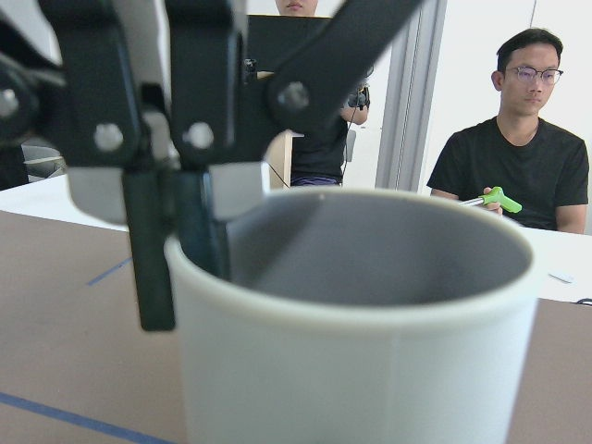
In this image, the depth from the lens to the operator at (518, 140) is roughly 1433 mm.
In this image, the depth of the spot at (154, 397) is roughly 405 mm.
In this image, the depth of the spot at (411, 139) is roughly 580 mm.
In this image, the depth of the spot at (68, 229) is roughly 789 mm.
